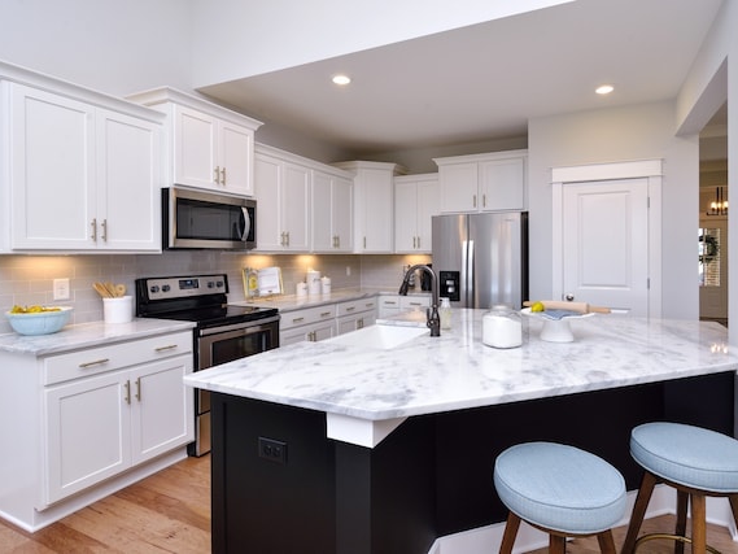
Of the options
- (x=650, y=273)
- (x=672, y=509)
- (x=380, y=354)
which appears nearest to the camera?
(x=380, y=354)

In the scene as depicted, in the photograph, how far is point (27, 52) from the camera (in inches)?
99.9

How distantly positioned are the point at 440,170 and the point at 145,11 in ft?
9.55

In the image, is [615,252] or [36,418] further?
[615,252]

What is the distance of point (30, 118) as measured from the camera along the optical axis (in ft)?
7.31

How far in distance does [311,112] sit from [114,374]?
2712mm

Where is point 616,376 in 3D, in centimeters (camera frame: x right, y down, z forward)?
(79, 32, 140)

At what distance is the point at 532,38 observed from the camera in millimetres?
2619

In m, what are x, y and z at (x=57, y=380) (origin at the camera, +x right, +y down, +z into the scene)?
(-1.45, 0.48, 2.15)

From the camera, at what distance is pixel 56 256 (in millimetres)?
2630

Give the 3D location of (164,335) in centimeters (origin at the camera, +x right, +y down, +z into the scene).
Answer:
(-118, 34, 264)

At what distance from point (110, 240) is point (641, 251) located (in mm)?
3908

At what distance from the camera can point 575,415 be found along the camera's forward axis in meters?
1.88

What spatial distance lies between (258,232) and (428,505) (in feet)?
8.65

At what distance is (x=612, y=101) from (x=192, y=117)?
3255 mm

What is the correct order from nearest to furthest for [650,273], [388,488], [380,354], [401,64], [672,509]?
[388,488] < [380,354] < [672,509] < [401,64] < [650,273]

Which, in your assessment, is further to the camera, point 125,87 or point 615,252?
point 615,252

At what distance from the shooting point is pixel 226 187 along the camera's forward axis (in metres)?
3.27

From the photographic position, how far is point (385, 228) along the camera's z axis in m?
5.13

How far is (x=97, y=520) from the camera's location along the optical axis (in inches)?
87.3

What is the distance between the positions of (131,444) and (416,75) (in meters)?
2.93

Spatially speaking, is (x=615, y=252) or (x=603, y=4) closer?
(x=603, y=4)

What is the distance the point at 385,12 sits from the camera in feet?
8.97
